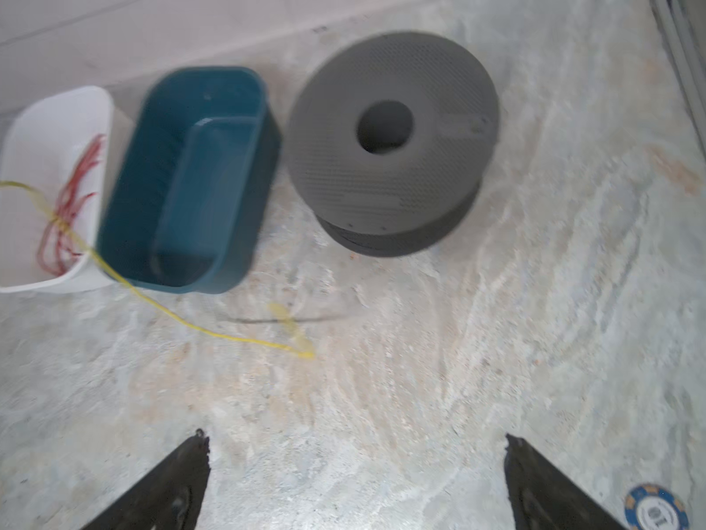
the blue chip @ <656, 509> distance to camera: 22.2 centimeters.
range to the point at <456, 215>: 31.7 centimeters.
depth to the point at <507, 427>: 25.7 centimeters.
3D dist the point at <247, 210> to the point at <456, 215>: 22.0 centimeters.
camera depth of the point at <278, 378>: 31.1 centimeters.
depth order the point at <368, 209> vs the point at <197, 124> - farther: The point at <197, 124>.
